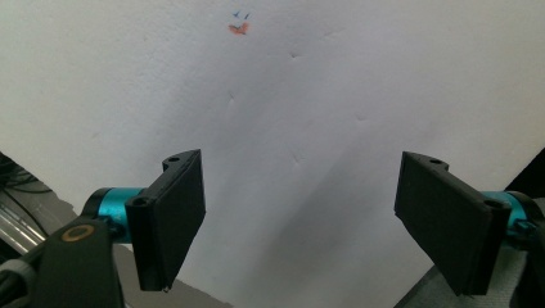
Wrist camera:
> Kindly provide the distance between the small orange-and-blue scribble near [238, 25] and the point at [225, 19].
That's roughly 0.007 m.
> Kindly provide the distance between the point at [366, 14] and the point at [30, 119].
That's roughly 0.191 m.
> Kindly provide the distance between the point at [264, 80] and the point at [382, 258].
That's roughly 0.110 m.
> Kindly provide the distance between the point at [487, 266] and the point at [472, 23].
That's roughly 0.107 m.
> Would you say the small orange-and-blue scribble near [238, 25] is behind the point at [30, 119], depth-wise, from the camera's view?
no
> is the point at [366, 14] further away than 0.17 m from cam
no
